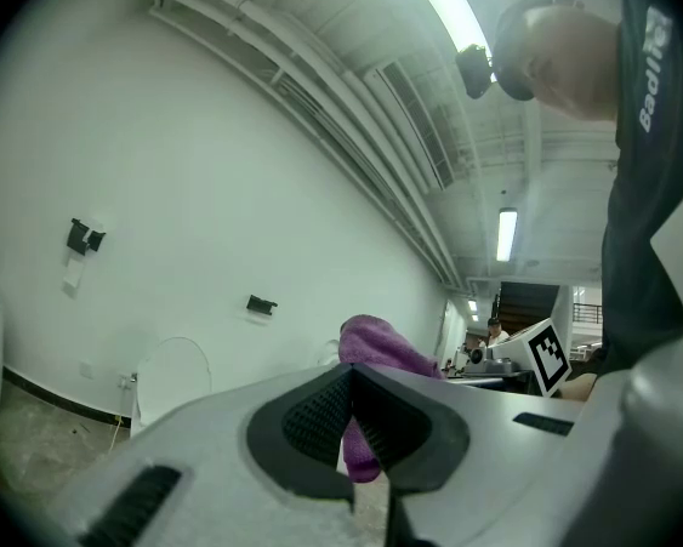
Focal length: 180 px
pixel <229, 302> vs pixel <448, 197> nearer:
pixel <229, 302>
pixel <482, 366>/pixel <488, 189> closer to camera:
pixel <482, 366>
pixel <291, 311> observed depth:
1.4 metres
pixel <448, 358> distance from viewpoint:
4.8 metres
